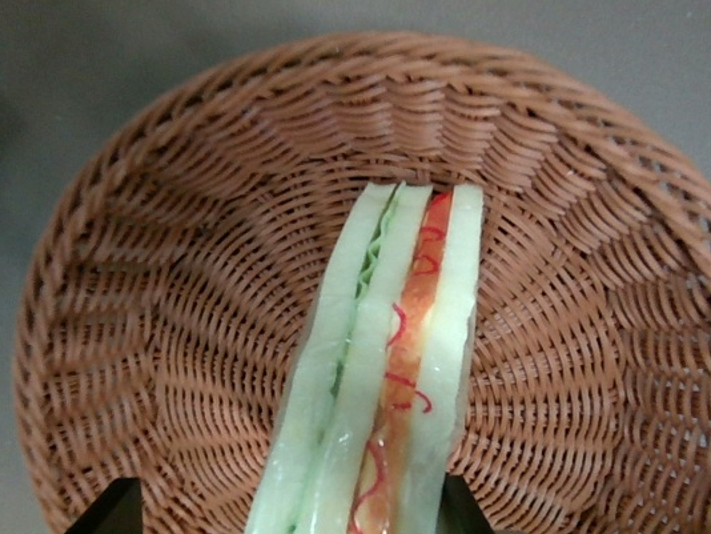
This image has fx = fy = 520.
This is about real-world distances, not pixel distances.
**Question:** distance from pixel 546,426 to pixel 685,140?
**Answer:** 13.3 cm

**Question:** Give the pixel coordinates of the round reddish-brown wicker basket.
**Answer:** 144,289

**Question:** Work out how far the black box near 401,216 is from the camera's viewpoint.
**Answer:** I can't tell, because I don't see any black box.

